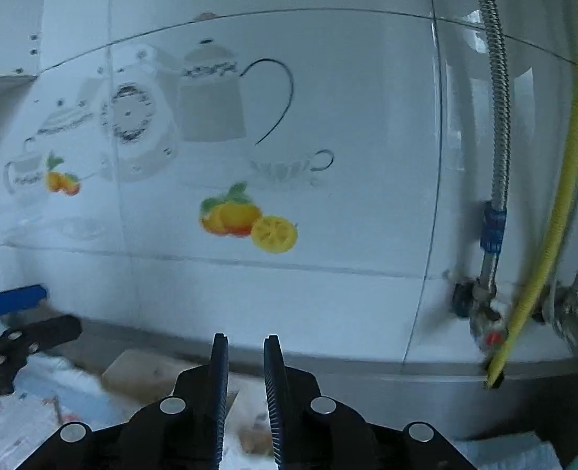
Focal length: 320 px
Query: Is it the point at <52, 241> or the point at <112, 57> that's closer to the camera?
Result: That would be the point at <112, 57>.
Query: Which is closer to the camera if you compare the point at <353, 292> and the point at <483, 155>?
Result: The point at <483, 155> is the nearer one.
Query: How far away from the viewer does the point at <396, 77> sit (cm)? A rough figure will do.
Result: The point at <396, 77> sits about 25 centimeters away.
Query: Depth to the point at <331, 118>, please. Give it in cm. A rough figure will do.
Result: It's 27 centimeters away.
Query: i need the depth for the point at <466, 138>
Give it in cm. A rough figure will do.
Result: Looks like 26 centimeters.
